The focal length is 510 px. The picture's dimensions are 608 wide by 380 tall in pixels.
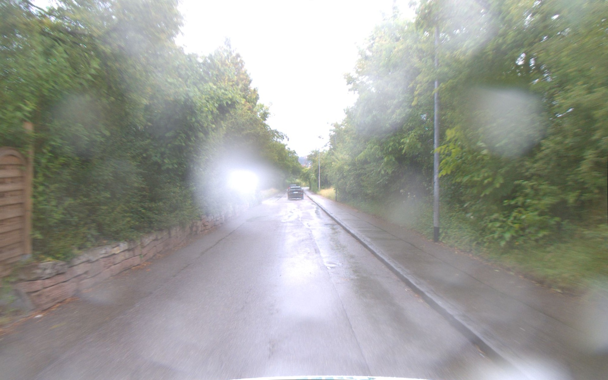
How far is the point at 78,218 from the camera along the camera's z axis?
7.74 metres

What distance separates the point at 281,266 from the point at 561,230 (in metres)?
5.13

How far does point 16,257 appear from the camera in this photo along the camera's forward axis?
6.34 m

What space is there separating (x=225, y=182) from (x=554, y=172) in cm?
1373

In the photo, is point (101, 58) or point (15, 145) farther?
point (101, 58)

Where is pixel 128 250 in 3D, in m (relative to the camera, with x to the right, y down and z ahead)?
(-3.35, 1.13, 9.46)

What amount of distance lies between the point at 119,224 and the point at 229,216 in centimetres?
1248

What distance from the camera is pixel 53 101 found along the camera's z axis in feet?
21.8

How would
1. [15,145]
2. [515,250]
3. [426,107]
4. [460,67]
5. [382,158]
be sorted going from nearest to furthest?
[15,145] < [515,250] < [460,67] < [426,107] < [382,158]

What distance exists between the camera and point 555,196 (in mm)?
7847

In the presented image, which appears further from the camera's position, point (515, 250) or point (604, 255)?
point (515, 250)

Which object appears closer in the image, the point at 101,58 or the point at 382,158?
the point at 101,58

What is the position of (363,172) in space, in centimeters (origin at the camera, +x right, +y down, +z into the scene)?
(283, -75, 2676)

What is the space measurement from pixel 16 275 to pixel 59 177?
1420 mm

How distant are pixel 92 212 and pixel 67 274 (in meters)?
1.99

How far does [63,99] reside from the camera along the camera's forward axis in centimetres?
662

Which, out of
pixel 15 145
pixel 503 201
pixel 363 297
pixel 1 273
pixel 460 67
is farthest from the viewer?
pixel 503 201

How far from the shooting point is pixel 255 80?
30.9 m

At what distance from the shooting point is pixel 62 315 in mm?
6331

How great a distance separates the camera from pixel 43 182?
6.53 meters

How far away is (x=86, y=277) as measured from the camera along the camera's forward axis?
25.1 feet

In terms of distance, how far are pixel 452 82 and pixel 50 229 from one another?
292 inches

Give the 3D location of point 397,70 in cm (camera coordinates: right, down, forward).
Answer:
(279, -351, 1616)
